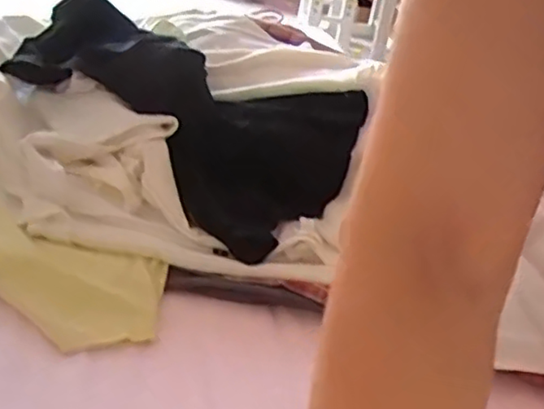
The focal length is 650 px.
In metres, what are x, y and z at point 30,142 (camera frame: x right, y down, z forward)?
(-0.226, -0.057, 0.600)

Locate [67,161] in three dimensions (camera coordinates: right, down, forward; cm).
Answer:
(-20.0, -4.2, 62.9)

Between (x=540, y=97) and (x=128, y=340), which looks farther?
(x=128, y=340)

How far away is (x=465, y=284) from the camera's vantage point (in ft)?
0.84

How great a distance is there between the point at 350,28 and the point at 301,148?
85.43 inches

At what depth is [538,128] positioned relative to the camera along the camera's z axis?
24.2 cm

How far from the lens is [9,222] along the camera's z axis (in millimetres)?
571

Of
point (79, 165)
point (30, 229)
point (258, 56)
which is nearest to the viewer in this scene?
point (30, 229)

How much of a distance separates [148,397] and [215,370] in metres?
0.06

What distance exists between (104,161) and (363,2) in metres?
2.32

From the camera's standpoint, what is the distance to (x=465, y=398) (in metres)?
0.26

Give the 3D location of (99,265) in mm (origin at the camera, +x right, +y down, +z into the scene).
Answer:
(-151, 53, 565)

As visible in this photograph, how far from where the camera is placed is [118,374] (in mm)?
492

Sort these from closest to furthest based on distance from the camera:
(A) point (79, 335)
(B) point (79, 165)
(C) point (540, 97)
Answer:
(C) point (540, 97)
(A) point (79, 335)
(B) point (79, 165)

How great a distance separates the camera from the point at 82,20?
29.37 inches

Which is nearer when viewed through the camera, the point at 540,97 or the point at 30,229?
the point at 540,97

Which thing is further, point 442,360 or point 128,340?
point 128,340

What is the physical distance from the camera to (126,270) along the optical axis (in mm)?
570

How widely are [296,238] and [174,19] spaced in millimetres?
409

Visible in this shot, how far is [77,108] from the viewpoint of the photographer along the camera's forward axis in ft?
2.22

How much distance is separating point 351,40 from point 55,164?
221.3cm

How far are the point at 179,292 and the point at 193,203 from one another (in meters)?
0.09

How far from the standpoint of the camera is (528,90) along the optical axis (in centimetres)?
23.4
